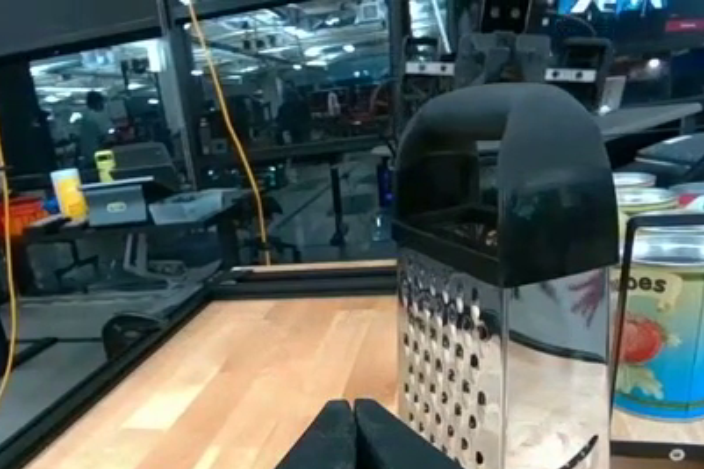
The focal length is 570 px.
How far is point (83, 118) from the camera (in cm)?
355.0
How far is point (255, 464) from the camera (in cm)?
42.5
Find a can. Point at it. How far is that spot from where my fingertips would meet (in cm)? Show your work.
Where the fingertips would meet: at (347, 421), depth ≈ 11.0 cm
Can: at (682, 287), depth ≈ 31.5 cm
Ahead = object depth − fingertip depth = 31.5 − 11.0 = 20.5 cm
Right of the fingertips ≈ 20.6 cm
Down from the fingertips ≈ -3.8 cm
Distance = √(ahead² + right² + down²) = √(20.5² + 20.6² + (-3.8)²) = 29.3 cm
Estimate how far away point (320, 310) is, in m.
0.728
